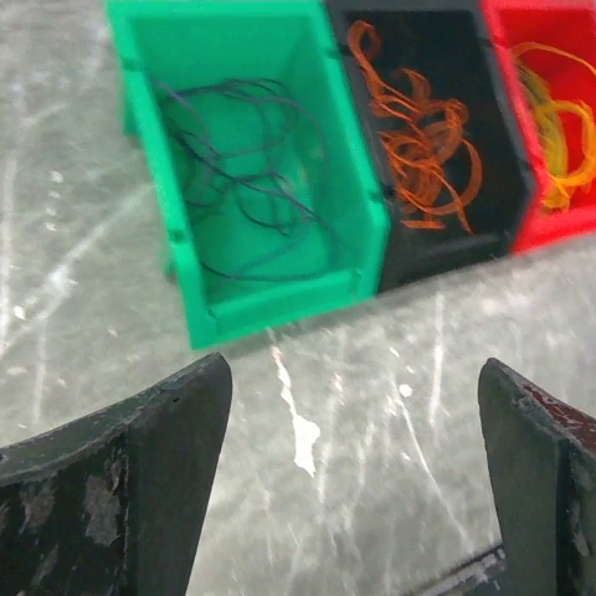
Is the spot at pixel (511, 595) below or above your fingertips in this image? Below.
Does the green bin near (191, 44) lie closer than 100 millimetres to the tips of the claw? No.
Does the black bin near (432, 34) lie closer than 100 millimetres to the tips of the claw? No.
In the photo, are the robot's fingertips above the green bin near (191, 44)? No.
